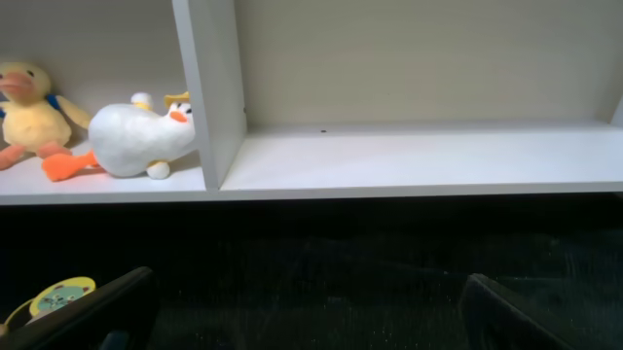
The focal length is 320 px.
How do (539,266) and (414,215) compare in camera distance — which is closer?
(539,266)

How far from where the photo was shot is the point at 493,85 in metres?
0.459

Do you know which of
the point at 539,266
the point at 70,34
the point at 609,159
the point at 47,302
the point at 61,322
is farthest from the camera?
the point at 70,34

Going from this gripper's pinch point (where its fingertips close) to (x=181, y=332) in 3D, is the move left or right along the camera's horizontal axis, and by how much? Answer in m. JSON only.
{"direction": "left", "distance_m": 0.111}

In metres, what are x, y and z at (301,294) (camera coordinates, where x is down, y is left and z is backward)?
(0.111, 0.008, -0.305)

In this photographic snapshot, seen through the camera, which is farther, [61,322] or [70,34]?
[70,34]

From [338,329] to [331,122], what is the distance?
0.987 feet

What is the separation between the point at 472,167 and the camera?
35.0 cm

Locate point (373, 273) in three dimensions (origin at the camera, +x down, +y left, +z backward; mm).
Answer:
(97, -65, -324)

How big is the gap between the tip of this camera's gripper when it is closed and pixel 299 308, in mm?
211

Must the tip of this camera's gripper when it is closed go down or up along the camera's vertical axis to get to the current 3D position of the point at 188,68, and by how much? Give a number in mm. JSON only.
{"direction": "up", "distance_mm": 123}

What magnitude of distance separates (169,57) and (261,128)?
0.494 feet

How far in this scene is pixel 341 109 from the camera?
1.548ft

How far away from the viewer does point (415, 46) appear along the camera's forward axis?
0.431 metres

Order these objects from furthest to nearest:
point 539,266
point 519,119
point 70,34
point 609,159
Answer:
point 519,119
point 70,34
point 609,159
point 539,266

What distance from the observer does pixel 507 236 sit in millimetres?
362

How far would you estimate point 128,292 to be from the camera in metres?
0.080

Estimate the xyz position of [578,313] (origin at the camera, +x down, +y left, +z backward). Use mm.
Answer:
(118, -233, -275)

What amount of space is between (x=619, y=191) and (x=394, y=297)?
0.844ft

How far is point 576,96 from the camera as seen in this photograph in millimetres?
468

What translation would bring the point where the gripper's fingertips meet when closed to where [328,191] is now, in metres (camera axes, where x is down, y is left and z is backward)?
(-0.018, -0.018, -0.220)

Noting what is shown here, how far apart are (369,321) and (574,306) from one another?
0.601ft

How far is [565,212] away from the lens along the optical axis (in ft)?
1.299

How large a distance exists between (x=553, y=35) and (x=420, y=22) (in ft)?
0.610

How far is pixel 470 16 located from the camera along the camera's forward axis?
41.6 cm

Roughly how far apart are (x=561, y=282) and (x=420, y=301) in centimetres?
14.1

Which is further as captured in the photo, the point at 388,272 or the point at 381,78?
the point at 381,78
